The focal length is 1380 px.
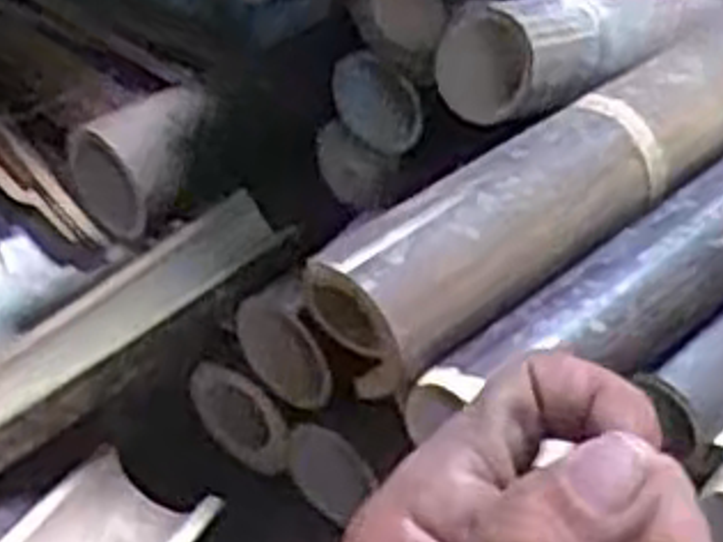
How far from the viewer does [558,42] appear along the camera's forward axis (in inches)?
28.44

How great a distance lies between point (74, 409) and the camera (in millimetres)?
767

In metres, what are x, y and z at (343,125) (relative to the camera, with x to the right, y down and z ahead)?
(-0.009, -0.092, 0.888)

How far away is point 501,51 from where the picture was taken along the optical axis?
708mm

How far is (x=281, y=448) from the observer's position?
0.841 metres

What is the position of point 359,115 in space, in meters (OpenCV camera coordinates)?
(0.001, -0.095, 0.866)

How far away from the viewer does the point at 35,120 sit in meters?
1.018

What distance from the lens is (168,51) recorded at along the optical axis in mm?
974

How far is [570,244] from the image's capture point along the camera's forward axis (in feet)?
2.166

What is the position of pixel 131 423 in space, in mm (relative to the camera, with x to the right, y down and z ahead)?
(-138, 94, 866)

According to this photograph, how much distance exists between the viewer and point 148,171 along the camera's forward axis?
83.0cm

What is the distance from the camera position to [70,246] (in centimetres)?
93.6
